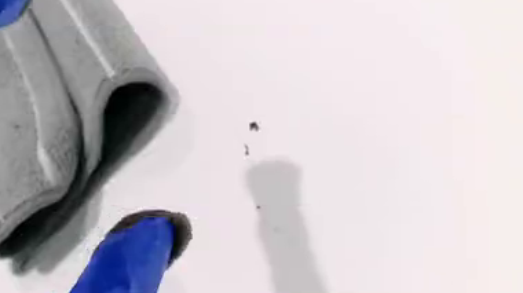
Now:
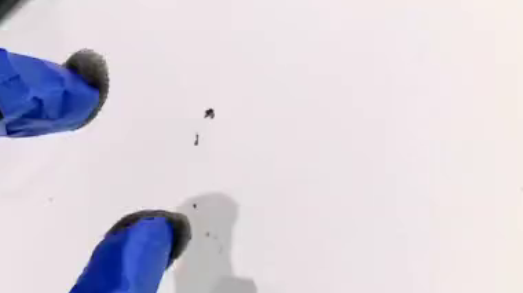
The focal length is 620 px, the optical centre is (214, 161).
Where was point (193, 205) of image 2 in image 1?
[252, 206]
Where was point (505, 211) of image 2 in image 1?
[521, 197]
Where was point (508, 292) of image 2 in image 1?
out of view
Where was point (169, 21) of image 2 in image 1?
[192, 38]
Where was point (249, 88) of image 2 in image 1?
[283, 100]
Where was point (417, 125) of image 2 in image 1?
[440, 130]
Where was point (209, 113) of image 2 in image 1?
[254, 126]
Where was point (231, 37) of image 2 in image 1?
[257, 53]
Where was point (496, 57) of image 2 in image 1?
[499, 70]
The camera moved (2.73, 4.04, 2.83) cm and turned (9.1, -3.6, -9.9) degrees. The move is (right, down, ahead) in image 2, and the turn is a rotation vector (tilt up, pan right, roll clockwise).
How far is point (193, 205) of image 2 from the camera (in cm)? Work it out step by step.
In image 1: (252, 206)
Lens distortion: small
Without the rotation = (252, 206) rotated by (-9.1, 3.6, 9.9) degrees = (275, 317)
Parallax in y = 317 - 205 = 112 px
Pixels from centre = 317 - 161 = 156 px
Depth = (focal length * move down - pixels from centre * move ahead) / parallax = (620 * 4.04 - 156 * 2.83) / 112 = (2504.8 - 441.48) / 112 = 2063.32 / 112 = 18.4 cm
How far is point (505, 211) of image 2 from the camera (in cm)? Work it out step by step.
In image 1: (521, 197)
Lens distortion: small
Without the rotation = (521, 197) rotated by (-9.1, 3.6, 9.9) degrees = (561, 360)
Parallax in y = 360 - 211 = 149 px
Pixels from centre = 360 - 161 = 199 px
Depth = (focal length * move down - pixels from centre * move ahead) / parallax = (620 * 4.04 - 199 * 2.83) / 149 = (2504.8 - 563.17) / 149 = 1941.63 / 149 = 13.0 cm
